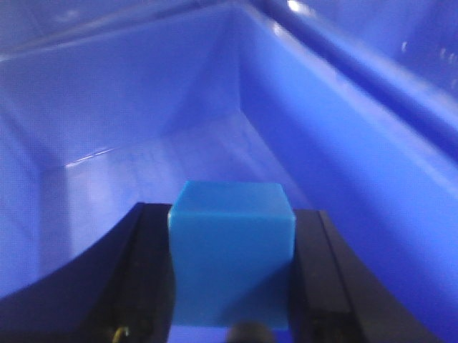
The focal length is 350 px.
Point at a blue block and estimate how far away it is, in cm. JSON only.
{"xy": [231, 229], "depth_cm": 9.1}
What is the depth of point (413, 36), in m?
0.586
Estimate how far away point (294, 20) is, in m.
0.403
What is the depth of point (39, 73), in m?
0.409
